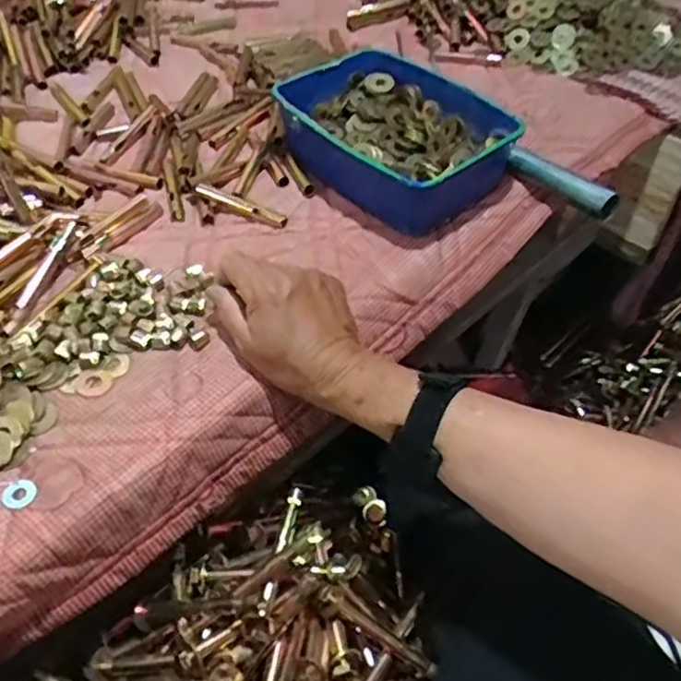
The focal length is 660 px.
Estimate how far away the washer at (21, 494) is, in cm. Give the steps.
Opposite edges: (0, 495), (37, 495)
Real size ~ 2.3 cm
Apparent size = 37 - 0 = 37 px
Depth = focal length * real size / apparent size = 660 * 2.3 / 37 = 41.0 cm
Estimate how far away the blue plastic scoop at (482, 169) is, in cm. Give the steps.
Opposite edges: (330, 62), (600, 219)
Real size ~ 27.9 cm
Apparent size = sqrt((600 - 330)**2 + (219 - 62)**2) = 312 px
Depth = focal length * real size / apparent size = 660 * 27.9 / 312 = 59.0 cm
